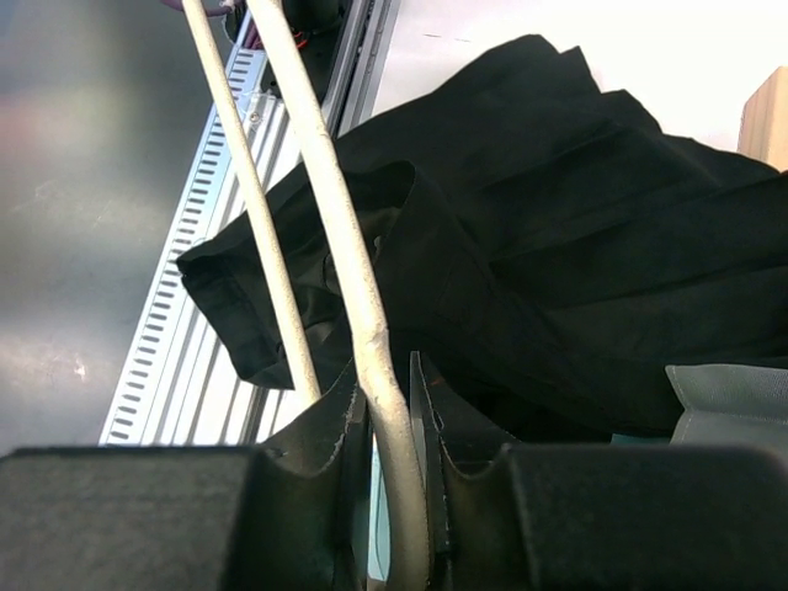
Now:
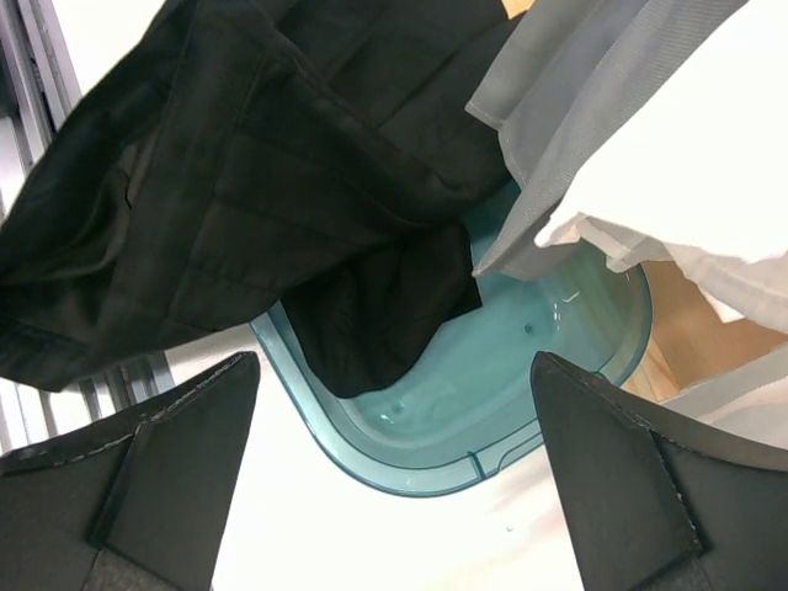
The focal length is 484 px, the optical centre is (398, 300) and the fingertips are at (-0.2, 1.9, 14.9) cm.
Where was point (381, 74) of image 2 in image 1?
[616, 258]
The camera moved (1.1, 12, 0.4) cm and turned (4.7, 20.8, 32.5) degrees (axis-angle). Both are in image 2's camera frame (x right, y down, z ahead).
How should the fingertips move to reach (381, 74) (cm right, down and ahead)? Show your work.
Match in image 1: (616, 258)
Lens distortion: small
Corrected for the turn = (616, 258) rotated by (-4.7, -20.8, -32.5) degrees = (394, 243)
Parallax in y = 243 - 74 = 169 px
Pixels from centre = 243 - 300 = -57 px
Depth = (focal length * move down - pixels from centre * move ahead) / parallax = (484 * 12 - (-57) * 0.4) / 169 = (5808 - (-22.8)) / 169 = 5830.8 / 169 = 34.5 cm
Right of the camera: about -1.3 cm
Down from the camera: about -16.3 cm
From the fingertips = (right, down, depth) - fingertips = (-1.3, -16.3, 34.5) - (-0.2, 1.9, 14.9) = (-1.1, -18.2, 19.6) cm
Between the fingers? no
